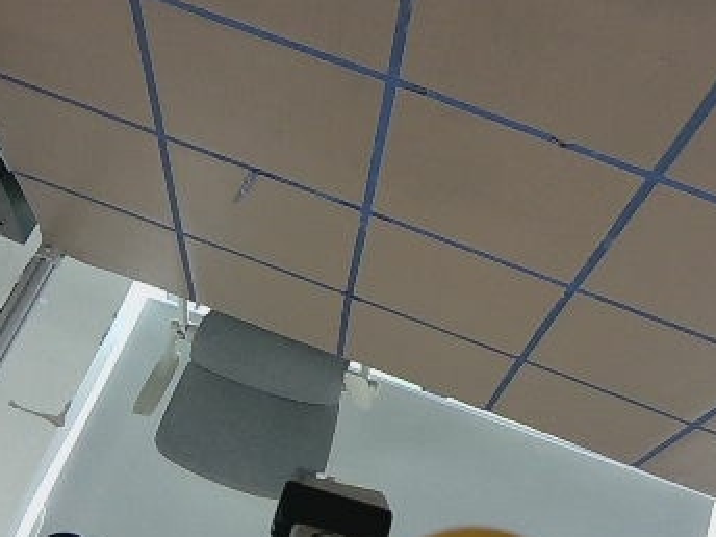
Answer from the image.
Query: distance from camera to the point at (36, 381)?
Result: 8.2 ft
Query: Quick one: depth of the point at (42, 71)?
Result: 3.4 ft
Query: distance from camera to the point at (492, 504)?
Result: 7.7 ft
